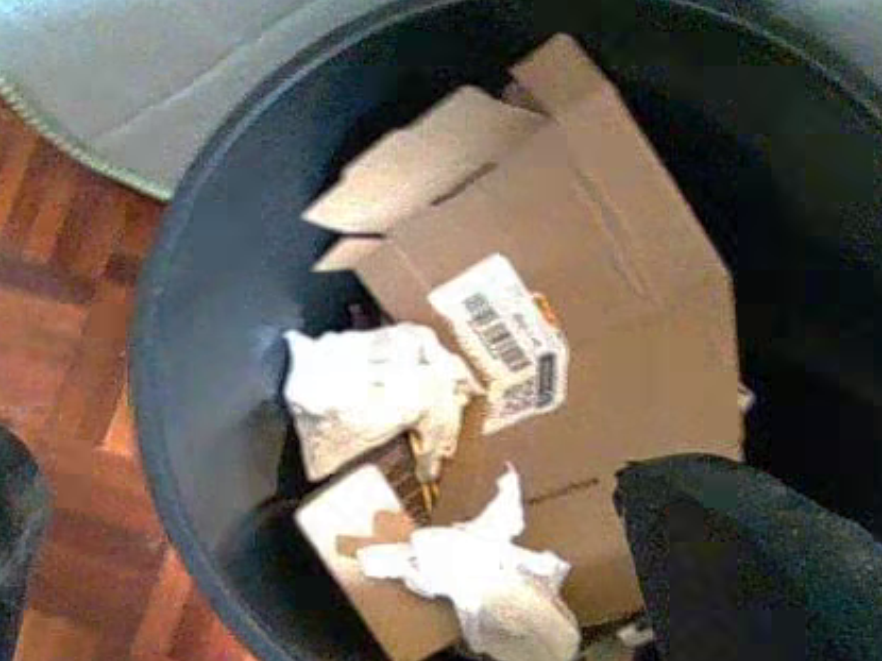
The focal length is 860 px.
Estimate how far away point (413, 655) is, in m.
0.36
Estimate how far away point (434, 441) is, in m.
0.45
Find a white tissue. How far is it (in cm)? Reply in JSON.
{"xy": [360, 387], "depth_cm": 46.0}
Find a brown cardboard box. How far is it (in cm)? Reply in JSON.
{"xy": [564, 190], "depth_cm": 38.0}
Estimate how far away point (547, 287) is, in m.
0.41
